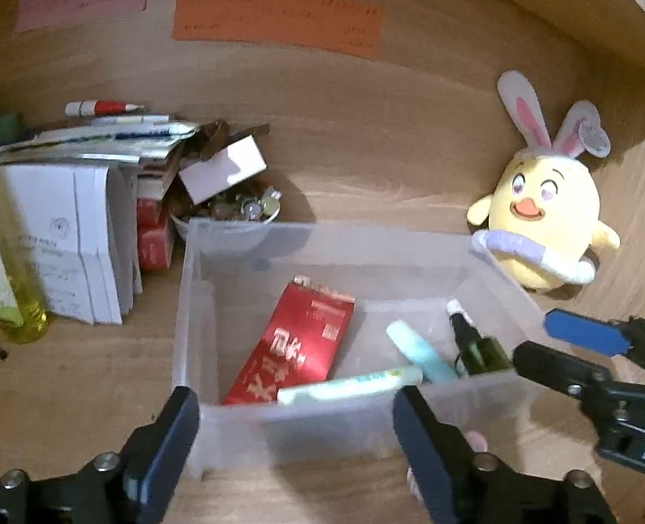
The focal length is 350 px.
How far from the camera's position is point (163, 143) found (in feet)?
0.723

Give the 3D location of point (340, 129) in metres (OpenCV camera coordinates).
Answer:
(0.022, -0.149, 0.372)

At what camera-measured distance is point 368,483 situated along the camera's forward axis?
7.08 inches

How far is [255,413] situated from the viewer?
13.2 centimetres

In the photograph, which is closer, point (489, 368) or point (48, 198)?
point (48, 198)

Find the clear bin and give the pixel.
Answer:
(355, 430)

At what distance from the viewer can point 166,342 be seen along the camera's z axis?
0.243 meters

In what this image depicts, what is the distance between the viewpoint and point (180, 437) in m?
0.084

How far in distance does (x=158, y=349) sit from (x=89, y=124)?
236 millimetres

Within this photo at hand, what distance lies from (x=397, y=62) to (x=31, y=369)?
0.452m

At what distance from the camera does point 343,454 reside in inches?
7.54

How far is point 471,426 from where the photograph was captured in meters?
0.218

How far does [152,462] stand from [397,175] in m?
0.410

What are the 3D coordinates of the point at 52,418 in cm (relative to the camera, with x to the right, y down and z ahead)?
(-17.9, 9.9, 16.3)

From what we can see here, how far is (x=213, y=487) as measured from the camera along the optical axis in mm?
161

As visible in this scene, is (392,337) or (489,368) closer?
(489,368)

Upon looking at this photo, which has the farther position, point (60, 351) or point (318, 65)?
point (318, 65)

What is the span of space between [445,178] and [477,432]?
32.4 centimetres
